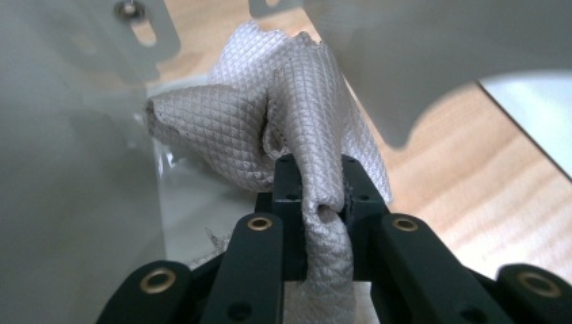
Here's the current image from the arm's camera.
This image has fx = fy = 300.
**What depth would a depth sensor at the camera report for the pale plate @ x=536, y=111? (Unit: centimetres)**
That's 13.7 centimeters.

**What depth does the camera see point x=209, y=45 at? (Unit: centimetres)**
The camera is 14.3 centimeters from point x=209, y=45.

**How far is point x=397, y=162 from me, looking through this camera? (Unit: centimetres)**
I'd say 12.6 centimeters.

